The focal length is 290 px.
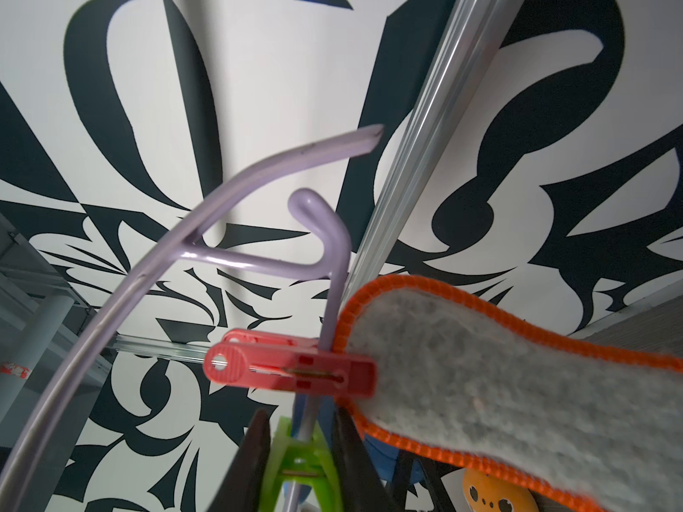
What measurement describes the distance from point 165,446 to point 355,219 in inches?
25.18

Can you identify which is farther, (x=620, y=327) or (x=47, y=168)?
(x=620, y=327)

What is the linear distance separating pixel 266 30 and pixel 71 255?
0.465m

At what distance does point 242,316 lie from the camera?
565 mm

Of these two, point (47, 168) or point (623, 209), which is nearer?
point (47, 168)

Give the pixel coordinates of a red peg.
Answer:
(291, 370)

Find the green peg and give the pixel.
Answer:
(300, 461)

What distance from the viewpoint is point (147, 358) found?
676 mm

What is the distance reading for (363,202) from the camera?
0.343 meters

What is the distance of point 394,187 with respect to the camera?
29.4 cm

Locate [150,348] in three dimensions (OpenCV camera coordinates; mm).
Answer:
(-487, 220, 672)

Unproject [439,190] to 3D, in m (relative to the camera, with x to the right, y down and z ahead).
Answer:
(0.107, -0.068, 0.340)

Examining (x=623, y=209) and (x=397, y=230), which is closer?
(x=397, y=230)

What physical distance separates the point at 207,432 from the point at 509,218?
71.1 centimetres

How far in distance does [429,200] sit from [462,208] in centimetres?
4.4

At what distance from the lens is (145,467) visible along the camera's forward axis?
0.561m

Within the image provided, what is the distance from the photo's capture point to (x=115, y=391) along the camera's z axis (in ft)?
2.026

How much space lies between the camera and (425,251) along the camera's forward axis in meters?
0.419

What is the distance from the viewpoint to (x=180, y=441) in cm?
60.3
